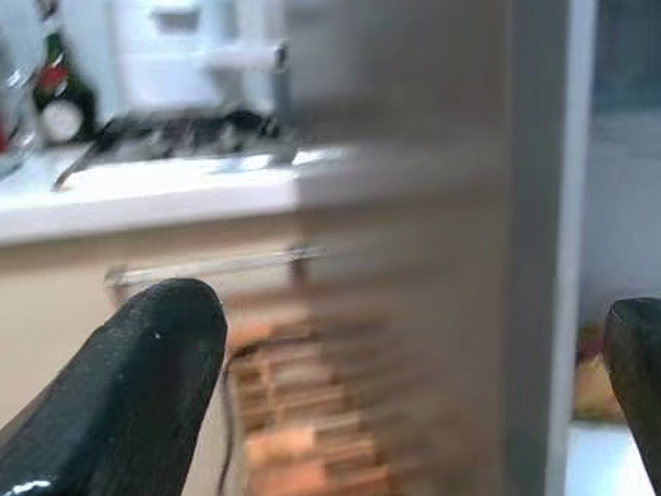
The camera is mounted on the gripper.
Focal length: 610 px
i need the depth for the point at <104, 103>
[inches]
approximately 42.7 in
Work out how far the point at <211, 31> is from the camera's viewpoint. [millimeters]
approximately 858 mm
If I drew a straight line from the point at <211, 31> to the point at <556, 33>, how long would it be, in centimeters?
approximately 75.1 cm
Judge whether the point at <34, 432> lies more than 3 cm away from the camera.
yes
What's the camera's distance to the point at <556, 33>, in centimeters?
approximately 18.6 cm
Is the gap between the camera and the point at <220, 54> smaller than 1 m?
yes
